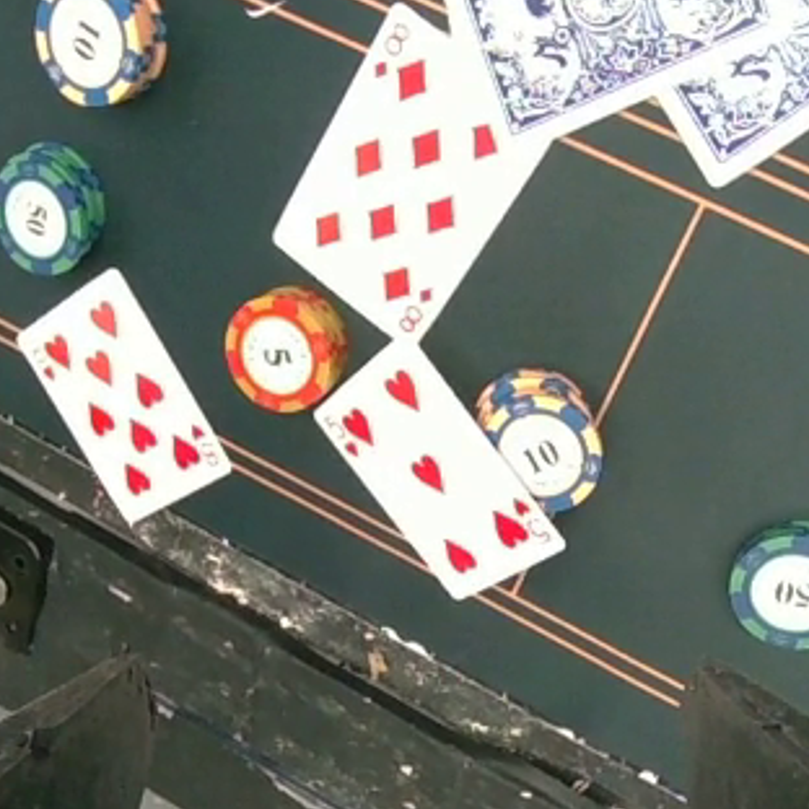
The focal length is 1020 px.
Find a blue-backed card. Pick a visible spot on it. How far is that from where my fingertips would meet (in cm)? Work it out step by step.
Where the fingertips would meet: at (411, 685), depth: about 14.9 cm
Blue-backed card: at (584, 14), depth: about 28.7 cm
Forward = object depth - fingertip depth = 28.7 - 14.9 = 13.8 cm
Right of the fingertips: about 4.8 cm
Down from the fingertips: about -17.2 cm
Total distance = sqrt(forward^2 + right^2 + down^2) = sqrt(13.8^2 + 4.8^2 + (-17.2)^2) = 22.6 cm
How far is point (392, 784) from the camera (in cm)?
44.5
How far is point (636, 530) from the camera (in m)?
0.346
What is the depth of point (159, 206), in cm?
36.4
